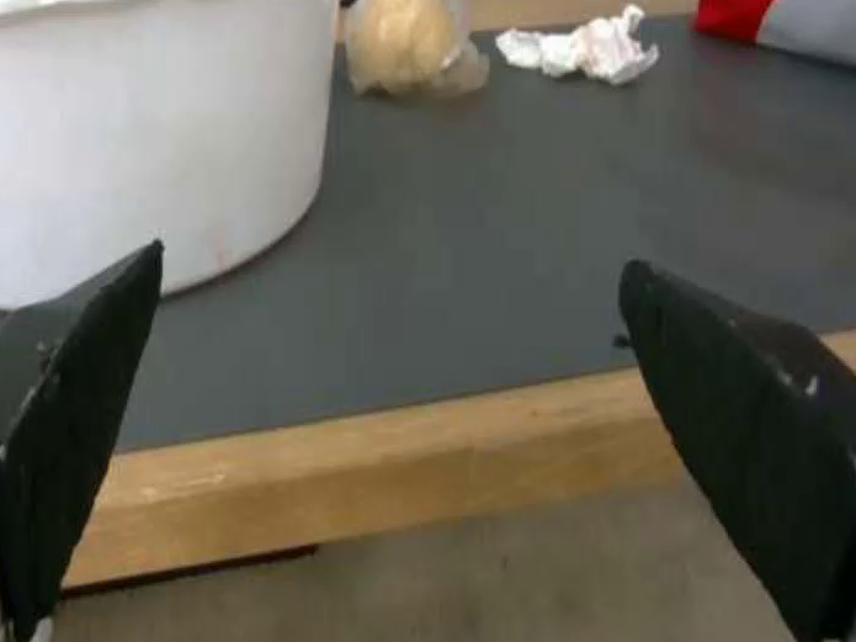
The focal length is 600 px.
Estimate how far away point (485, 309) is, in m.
0.223
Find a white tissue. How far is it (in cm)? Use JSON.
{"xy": [604, 51], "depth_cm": 41.9}
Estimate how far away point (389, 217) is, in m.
0.282
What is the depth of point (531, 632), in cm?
102.0
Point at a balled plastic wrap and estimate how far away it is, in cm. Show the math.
Pixel: (407, 44)
Endpoints: (346, 32), (462, 32)
Apparent size = 462 - 346 = 116 px
Physical size ≈ 8.0 cm
Depth = focal length × physical size / apparent size = 600 × 8.0 / 116 = 41.4 cm
